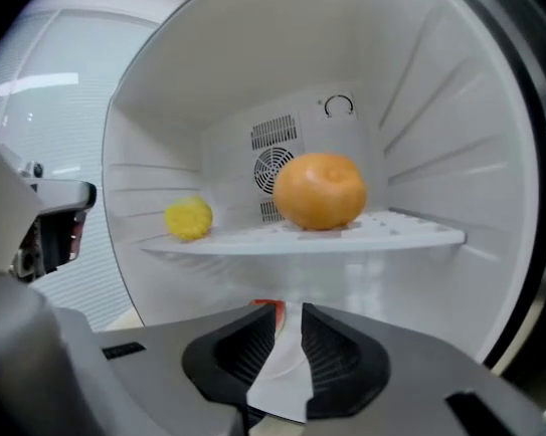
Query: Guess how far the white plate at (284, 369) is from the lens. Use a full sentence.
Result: The distance from the camera to the white plate at (284, 369) is 136 millimeters.
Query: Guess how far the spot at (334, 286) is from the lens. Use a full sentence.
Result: The distance from the camera to the spot at (334, 286) is 247 millimeters.
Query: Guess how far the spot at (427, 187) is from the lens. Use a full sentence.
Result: The distance from the camera to the spot at (427, 187) is 82 millimeters.
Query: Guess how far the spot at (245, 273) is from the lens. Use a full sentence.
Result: The distance from the camera to the spot at (245, 273) is 328 millimeters.
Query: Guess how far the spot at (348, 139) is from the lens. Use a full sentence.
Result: The distance from the camera to the spot at (348, 139) is 211 millimeters.
